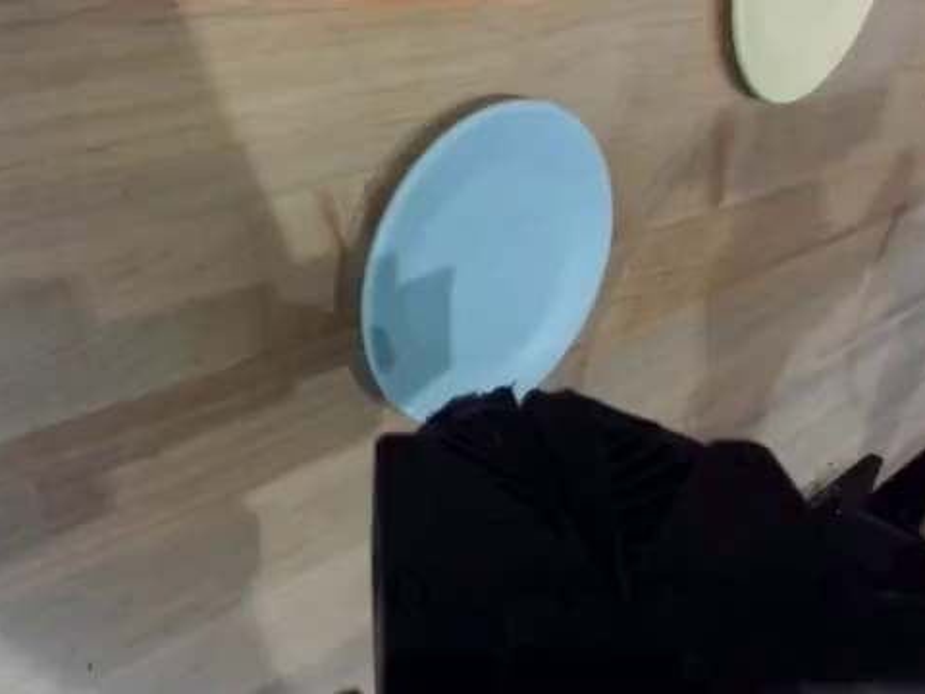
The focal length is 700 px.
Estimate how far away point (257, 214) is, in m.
0.189
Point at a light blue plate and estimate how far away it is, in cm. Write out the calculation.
Pixel: (494, 232)
Edge pixels: (410, 415), (562, 110)
Span in pixels = sqrt((562 - 410)**2 + (415 - 110)**2) = 341 px
True span ~ 11.2 cm
Depth = focal length * true span / span in pixels = 700 * 11.2 / 341 = 23.0 cm
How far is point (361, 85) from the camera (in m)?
0.193
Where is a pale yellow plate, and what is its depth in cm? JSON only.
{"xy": [794, 35], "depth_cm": 29.4}
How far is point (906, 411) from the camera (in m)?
0.638
